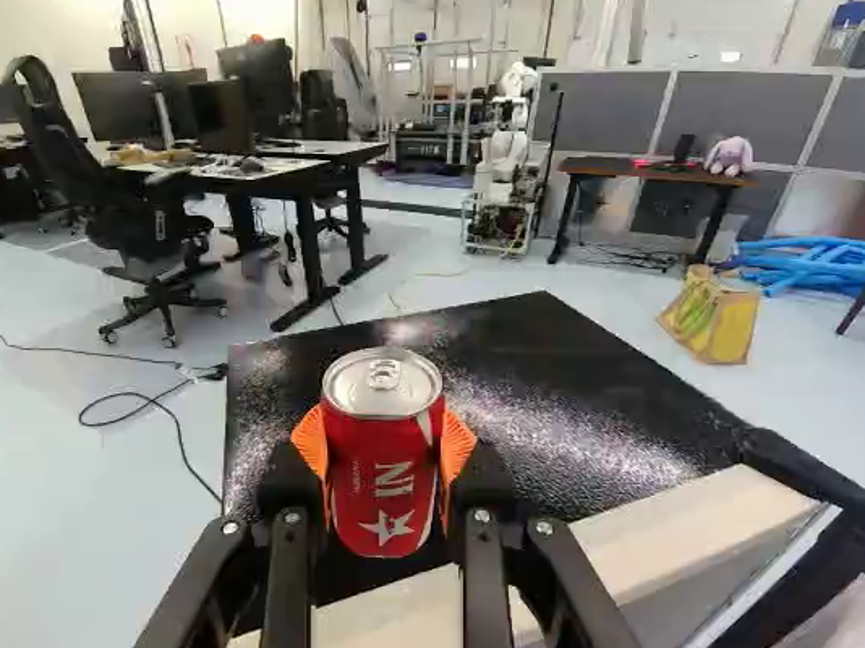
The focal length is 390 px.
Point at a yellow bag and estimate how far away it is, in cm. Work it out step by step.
Position in the image: (710, 316)
Opposite edges: (694, 353), (728, 289)
Apparent size = sqrt((728 - 694)**2 + (353 - 289)**2) = 72 px
Actual size ~ 31.7 cm
Depth = focal length * actual size / apparent size = 390 * 31.7 / 72 = 171.7 cm
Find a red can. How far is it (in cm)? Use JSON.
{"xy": [381, 402], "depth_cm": 16.0}
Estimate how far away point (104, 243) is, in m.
1.80
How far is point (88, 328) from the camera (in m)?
2.13
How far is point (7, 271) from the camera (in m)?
2.87
